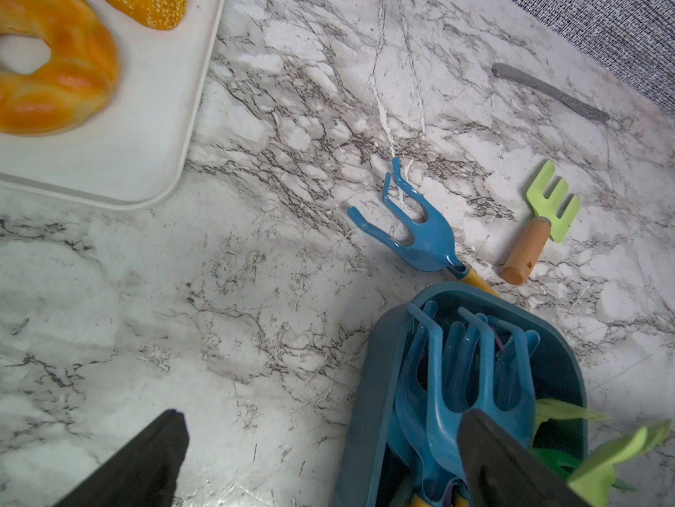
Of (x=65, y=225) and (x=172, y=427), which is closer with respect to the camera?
(x=172, y=427)

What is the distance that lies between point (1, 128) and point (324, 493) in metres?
0.294

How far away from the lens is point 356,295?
9.54 inches

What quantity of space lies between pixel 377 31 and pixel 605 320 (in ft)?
1.295

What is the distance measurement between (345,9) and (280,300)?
11.28 inches

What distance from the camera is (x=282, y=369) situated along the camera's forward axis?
207 mm

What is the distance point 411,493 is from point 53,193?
276 millimetres

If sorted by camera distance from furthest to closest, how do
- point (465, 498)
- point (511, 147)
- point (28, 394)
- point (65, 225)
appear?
point (511, 147), point (65, 225), point (28, 394), point (465, 498)

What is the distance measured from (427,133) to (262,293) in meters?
0.228

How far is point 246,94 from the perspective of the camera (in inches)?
9.51

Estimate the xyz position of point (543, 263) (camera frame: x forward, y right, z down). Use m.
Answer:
(0.337, 0.223, 0.011)

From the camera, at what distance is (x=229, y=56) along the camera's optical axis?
0.798 ft

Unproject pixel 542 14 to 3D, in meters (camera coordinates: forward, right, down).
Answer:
(0.449, 0.292, -0.322)

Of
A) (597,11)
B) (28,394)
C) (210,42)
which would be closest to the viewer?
(28,394)

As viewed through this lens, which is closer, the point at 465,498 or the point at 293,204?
the point at 465,498

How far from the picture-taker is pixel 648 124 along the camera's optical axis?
49.9 centimetres

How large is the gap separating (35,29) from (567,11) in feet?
2.028

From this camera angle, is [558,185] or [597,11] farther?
[597,11]

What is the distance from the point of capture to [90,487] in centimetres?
5.8

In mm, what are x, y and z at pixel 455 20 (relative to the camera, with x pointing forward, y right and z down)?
(370, 141, -264)

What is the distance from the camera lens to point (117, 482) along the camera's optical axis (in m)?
0.061

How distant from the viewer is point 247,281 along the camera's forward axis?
0.690 feet

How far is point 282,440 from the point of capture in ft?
0.645
